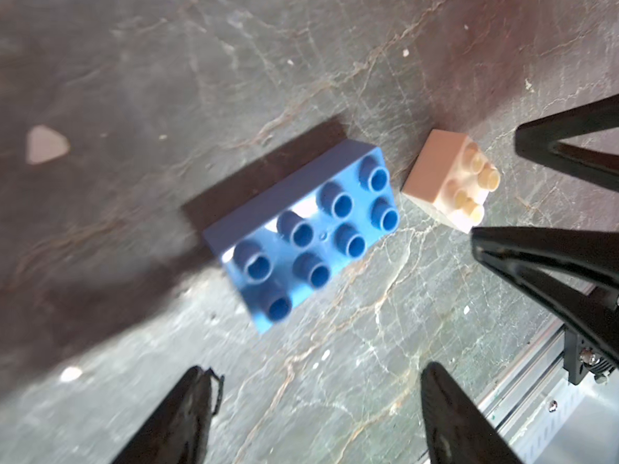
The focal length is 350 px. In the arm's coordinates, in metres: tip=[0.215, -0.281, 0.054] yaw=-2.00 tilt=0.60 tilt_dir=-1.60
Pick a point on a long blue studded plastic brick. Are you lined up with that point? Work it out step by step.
Long blue studded plastic brick: pixel (288, 240)
Where the gripper would land if lowered vertically: (252, 302)
Gap right in the picture ≈ 0.004 m
Gap up in the picture ≈ 0.029 m
Picture right, in the arm's axes = (cos(yaw), sin(yaw)) = (cos(-2.00), sin(-2.00)) = (-0.416, -0.909)
Picture up, in the arm's axes = (-sin(yaw), cos(yaw)) = (0.909, -0.416)
Move = gap right × picture right + gap up × picture up = 0.004 × (-0.416, -0.909) + 0.029 × (0.909, -0.416) = (0.025, -0.016) m
Goal = tip + move = (0.215, -0.281) + (0.025, -0.016) = (0.240, -0.297) m
Length of the move = √(0.025² + (-0.016)²) = 0.030 m
Lined up (within 0.02 m)? 0.030 ≥ 0.02, so no
